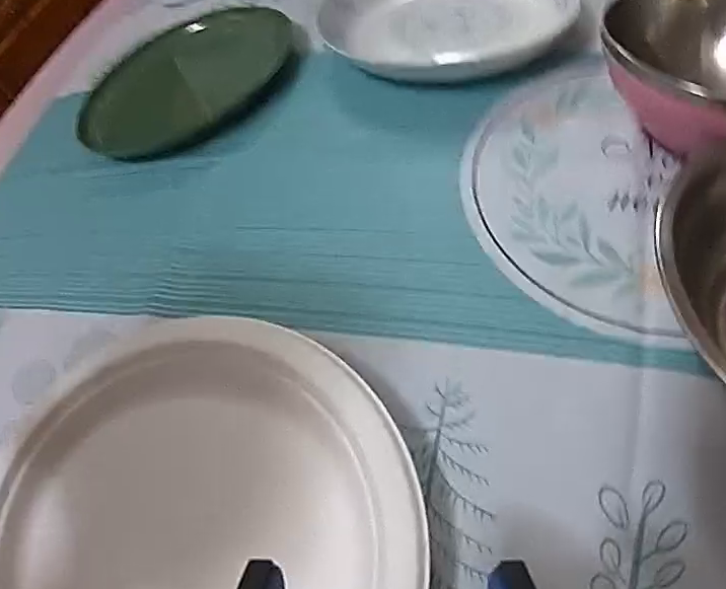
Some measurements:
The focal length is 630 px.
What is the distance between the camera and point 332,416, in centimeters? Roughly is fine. ~24 centimeters
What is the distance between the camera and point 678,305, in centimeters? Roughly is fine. ~19 centimeters
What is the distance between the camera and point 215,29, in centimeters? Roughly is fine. ~46 centimeters
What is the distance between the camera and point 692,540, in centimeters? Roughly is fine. ~19 centimeters
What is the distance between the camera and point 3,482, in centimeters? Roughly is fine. ~26 centimeters
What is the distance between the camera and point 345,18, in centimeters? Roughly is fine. ~42 centimeters
